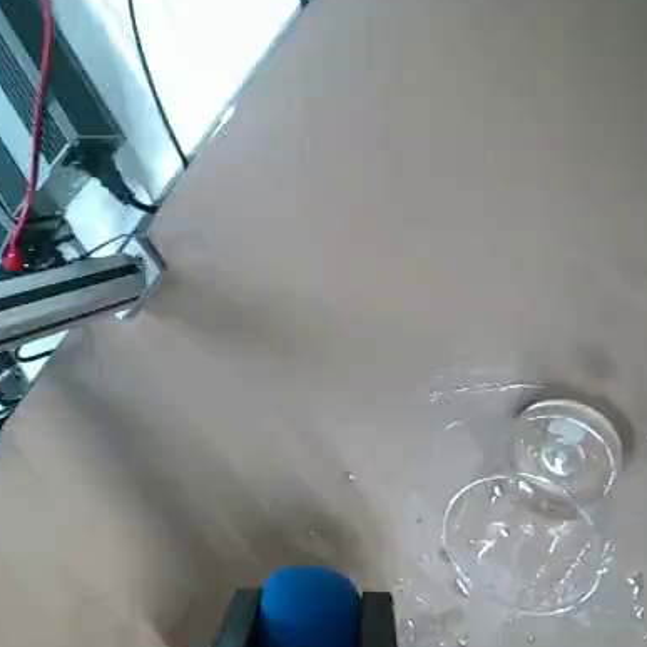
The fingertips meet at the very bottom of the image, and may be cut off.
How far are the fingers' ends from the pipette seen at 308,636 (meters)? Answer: 0.025 metres
